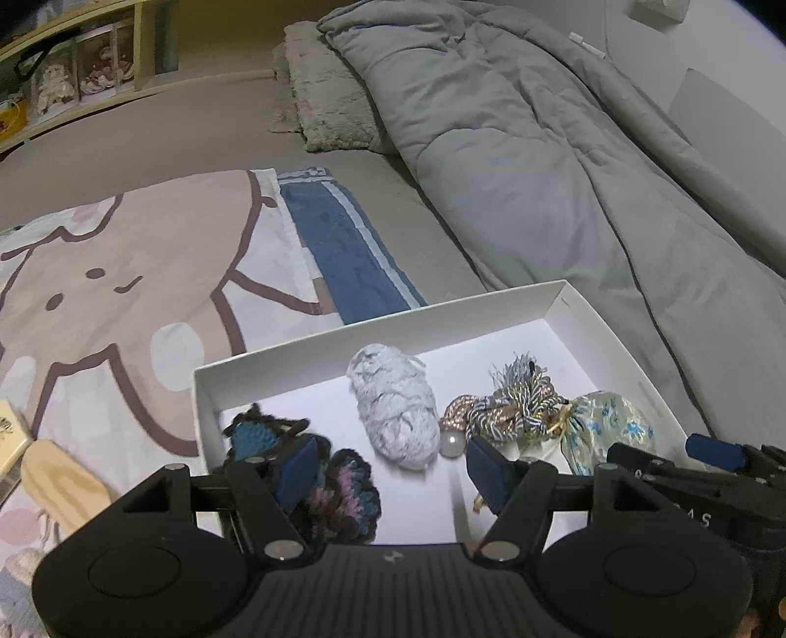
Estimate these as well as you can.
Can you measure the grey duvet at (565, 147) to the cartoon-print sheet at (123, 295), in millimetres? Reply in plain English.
That's roughly 525 mm.
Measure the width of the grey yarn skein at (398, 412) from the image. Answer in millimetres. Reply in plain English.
Roughly 48 mm.
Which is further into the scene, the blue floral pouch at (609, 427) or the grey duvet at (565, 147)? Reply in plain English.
the grey duvet
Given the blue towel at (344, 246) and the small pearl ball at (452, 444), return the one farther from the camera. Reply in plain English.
The blue towel is further.
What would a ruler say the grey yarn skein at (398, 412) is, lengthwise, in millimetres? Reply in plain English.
I'd say 83 mm.
